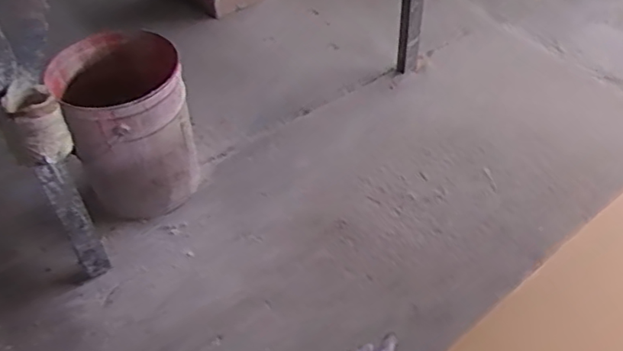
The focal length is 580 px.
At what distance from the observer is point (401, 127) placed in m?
1.574

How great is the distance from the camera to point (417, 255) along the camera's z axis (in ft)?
4.387

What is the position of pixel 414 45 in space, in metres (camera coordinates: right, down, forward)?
(0.302, -0.382, 1.691)

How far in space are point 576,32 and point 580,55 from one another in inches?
4.08

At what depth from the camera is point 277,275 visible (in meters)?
1.279

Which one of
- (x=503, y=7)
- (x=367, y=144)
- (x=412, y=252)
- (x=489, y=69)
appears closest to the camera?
(x=412, y=252)

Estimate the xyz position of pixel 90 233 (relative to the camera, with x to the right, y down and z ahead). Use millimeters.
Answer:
(-470, 122, 1223)

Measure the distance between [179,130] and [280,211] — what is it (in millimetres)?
306

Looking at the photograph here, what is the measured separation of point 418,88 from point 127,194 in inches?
33.89

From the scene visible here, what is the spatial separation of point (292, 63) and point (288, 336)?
2.990 feet

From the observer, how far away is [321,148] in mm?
1554

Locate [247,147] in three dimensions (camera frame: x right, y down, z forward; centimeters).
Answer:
(-17.4, -7.6, 157.0)

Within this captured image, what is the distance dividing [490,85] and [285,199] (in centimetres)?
70.7

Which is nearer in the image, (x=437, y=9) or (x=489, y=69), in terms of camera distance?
(x=489, y=69)

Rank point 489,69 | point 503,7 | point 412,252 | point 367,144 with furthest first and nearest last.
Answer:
point 503,7
point 489,69
point 367,144
point 412,252

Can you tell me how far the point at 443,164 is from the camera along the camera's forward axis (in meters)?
1.494

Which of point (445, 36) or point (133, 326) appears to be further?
point (445, 36)

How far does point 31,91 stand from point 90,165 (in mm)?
251

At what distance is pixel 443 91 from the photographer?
1.634m

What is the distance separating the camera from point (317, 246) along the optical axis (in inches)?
52.38

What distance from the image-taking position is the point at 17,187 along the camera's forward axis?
140.6cm

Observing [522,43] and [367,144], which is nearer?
[367,144]

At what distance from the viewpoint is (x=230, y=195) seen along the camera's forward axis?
1.437m
